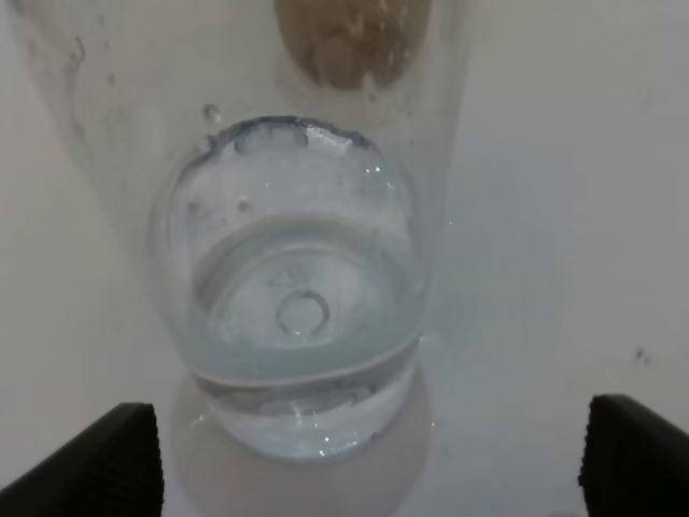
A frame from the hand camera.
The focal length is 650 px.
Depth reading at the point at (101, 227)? 18.1 cm.
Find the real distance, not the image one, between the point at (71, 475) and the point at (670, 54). 23.2 cm.
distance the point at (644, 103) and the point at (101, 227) 17.2 cm.
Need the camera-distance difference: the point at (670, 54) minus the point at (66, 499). 15.0 cm.
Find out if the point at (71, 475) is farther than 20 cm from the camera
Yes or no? No.
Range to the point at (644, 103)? 21.3 cm.
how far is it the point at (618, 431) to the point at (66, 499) 8.0 cm.
